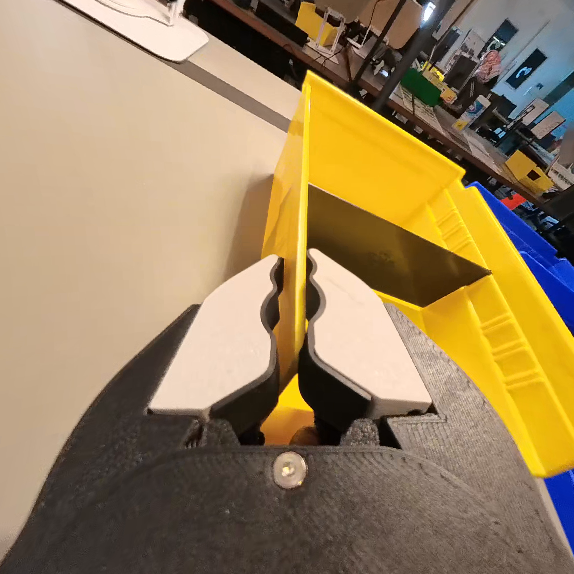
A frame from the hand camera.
- What's the camera's distance to the empty yellow bin located at (x=396, y=193)? Tell me briefly.
- Around 34.0 centimeters.
- what is distance of the beige table located at (x=86, y=193) to the camera
Tell me briefly.
- I'd say 20.3 centimeters.
- Find the distance between the empty yellow bin located at (x=396, y=193) and the beige table located at (x=86, y=193). Tell me briefly.
- Roughly 31.4 centimeters.
- How far from the spot at pixel (x=294, y=214) is the dark divider located at (x=377, y=248)? Tell me briefly.
- I get 11.6 centimeters.
- Can you see whether the spot at pixel (x=252, y=65) or the spot at pixel (x=481, y=297) is farther from the camera? Tell me briefly.
- The spot at pixel (x=252, y=65) lies farther out.
- distance from camera to the dark divider located at (x=377, y=248)? Tell me briefly.
- Roughly 23.9 centimeters.
- ok so the spot at pixel (x=561, y=341) and the spot at pixel (x=294, y=214), which one is further away from the camera in this shot
Tell me briefly.
- The spot at pixel (x=561, y=341) is the more distant one.
